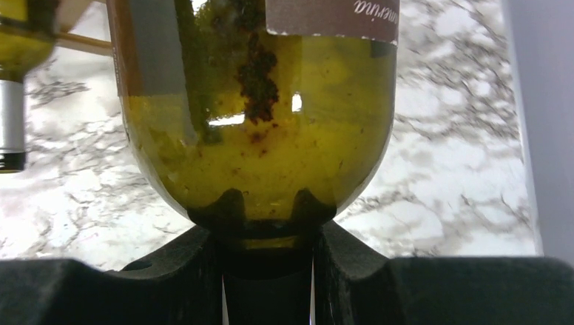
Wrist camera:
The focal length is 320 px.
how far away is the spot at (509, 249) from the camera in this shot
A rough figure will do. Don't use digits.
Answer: forty-one centimetres
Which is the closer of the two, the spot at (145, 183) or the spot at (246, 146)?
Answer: the spot at (246, 146)
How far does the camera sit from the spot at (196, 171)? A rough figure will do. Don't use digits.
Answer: eight centimetres
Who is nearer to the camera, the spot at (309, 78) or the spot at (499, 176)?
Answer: the spot at (309, 78)
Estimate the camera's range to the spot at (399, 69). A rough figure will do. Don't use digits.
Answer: forty-two centimetres
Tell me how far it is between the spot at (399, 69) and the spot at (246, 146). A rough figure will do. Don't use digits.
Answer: thirty-nine centimetres
